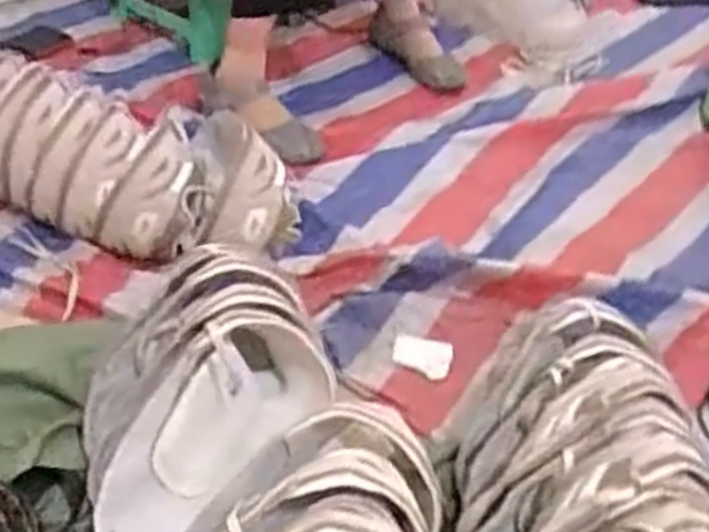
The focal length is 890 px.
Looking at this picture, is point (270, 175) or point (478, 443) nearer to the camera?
point (478, 443)

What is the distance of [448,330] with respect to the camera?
1.08 metres

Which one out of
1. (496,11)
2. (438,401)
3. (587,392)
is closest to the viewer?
(587,392)

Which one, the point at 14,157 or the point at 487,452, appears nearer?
the point at 487,452

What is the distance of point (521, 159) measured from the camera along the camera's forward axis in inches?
53.42

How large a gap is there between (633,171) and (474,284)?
0.44 metres

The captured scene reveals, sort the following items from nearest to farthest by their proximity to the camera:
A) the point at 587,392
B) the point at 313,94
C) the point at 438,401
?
the point at 587,392, the point at 438,401, the point at 313,94

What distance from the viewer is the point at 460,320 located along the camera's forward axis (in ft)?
3.55

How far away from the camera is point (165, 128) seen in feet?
3.70

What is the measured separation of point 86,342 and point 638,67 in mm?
1150

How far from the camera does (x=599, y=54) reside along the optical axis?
1.66 m

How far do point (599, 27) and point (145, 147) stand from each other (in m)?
1.02

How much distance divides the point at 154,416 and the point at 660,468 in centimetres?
43.7

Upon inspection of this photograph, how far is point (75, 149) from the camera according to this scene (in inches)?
43.43

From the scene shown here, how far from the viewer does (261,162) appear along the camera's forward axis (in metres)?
1.07

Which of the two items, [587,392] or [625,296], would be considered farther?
[625,296]

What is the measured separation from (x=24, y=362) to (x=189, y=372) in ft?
0.64

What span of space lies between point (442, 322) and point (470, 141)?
1.302 ft

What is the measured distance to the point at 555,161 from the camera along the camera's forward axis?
135.1cm

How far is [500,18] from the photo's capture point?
176.3 centimetres

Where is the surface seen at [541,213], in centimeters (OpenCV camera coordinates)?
(26.6, -7.5, 126.9)

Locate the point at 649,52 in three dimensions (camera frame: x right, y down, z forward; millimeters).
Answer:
(560, -405, 1688)

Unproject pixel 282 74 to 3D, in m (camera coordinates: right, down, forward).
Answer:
(-0.134, -0.358, 1.653)
